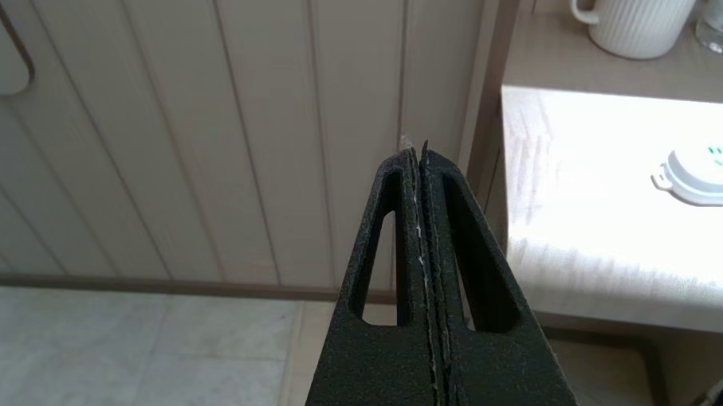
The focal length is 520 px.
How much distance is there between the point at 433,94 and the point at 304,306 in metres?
0.611

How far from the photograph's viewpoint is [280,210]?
0.963 metres

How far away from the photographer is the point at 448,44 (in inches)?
26.53

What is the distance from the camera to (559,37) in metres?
0.558

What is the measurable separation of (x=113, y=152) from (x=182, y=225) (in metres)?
0.202

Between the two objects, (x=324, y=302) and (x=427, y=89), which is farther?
(x=324, y=302)

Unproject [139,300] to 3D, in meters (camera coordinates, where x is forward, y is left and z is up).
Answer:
(1.176, 0.489, -0.216)

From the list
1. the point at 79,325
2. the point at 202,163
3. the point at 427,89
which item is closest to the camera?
the point at 427,89

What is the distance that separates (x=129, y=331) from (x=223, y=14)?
76.0 cm

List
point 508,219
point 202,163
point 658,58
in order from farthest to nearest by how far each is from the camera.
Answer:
point 202,163
point 658,58
point 508,219

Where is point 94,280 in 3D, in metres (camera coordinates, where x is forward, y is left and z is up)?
(1.180, 0.590, -0.172)

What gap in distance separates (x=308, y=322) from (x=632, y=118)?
0.825 meters

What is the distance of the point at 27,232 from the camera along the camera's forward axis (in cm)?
107.1

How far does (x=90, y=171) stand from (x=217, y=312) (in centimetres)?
40.7

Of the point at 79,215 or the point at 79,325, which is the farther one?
the point at 79,325

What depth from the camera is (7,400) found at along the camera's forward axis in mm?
1062

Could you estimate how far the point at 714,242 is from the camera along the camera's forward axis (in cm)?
38.1

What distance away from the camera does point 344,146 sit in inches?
32.59

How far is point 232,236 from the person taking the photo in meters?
1.034

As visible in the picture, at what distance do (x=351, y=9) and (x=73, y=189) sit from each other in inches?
24.95

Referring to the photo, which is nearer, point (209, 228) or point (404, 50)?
point (404, 50)

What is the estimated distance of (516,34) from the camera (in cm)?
56.2

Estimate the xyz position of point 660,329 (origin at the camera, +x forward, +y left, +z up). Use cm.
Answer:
(105.1, -60.8, -25.8)
